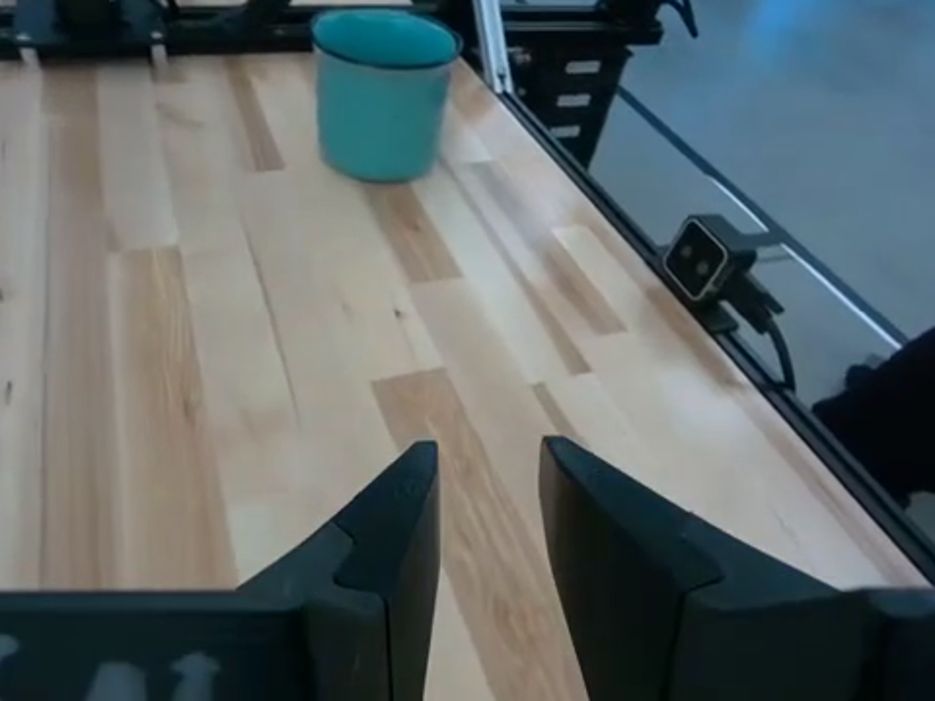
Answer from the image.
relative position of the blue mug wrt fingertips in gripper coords 1.2 inches left, 2.7 inches up, 15.2 inches forward
